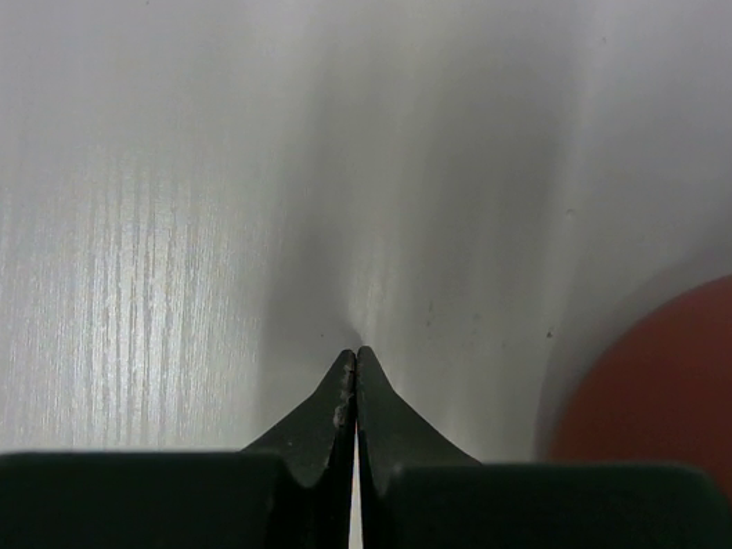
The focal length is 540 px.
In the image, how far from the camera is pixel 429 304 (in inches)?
5.96

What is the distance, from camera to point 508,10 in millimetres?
145

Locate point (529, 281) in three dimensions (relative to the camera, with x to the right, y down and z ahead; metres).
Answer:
(0.047, 0.002, 0.156)

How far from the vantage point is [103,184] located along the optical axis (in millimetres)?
133

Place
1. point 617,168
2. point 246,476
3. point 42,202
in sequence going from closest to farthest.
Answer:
point 246,476 → point 42,202 → point 617,168

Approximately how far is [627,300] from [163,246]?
13.3 centimetres

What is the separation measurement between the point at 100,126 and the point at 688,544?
14.1cm

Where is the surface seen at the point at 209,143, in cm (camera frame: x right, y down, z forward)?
(-3.9, -3.3, 13.6)

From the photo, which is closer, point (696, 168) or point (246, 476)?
point (246, 476)

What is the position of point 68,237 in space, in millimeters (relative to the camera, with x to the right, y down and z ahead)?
(-74, -9, 133)

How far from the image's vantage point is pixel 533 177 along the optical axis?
0.152m

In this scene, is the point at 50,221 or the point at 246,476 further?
the point at 50,221

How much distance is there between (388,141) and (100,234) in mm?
77

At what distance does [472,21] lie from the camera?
14.3cm

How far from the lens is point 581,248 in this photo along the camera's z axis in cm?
15.7

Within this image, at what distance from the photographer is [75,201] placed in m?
0.133

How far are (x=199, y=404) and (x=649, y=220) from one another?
13.8cm

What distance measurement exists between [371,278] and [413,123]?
42 mm

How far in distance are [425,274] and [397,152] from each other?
3.4 cm

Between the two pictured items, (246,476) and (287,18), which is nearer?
(246,476)

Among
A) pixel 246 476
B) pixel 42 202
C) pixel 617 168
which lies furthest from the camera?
pixel 617 168

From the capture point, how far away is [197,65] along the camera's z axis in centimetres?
13.3

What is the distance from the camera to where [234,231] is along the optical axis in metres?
0.140
